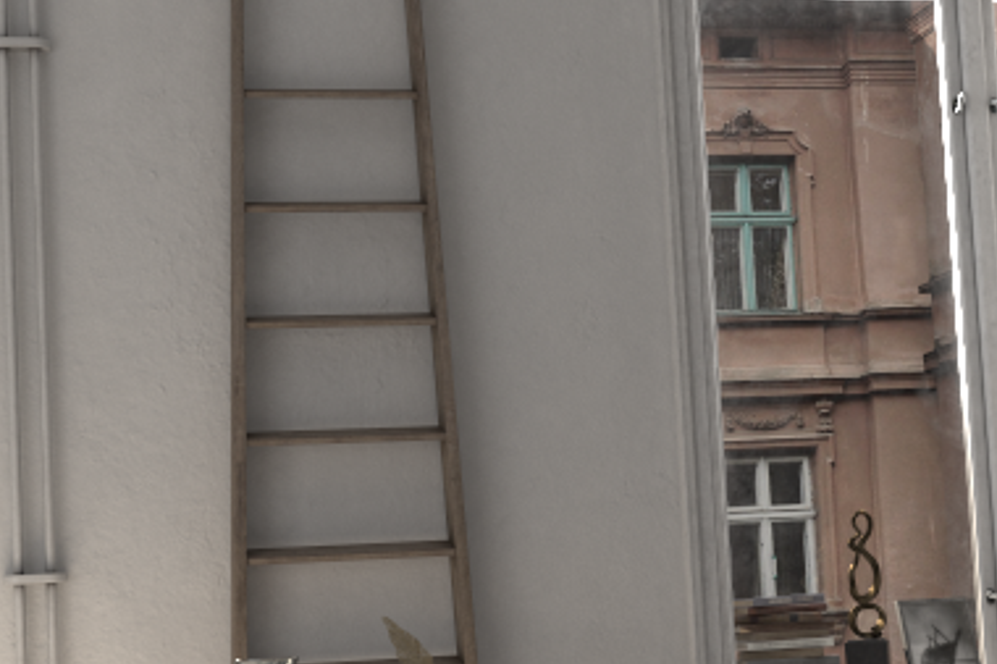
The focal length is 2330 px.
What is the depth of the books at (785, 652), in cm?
573.6
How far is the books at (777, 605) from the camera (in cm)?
575.7
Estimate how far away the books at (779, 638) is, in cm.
574.1
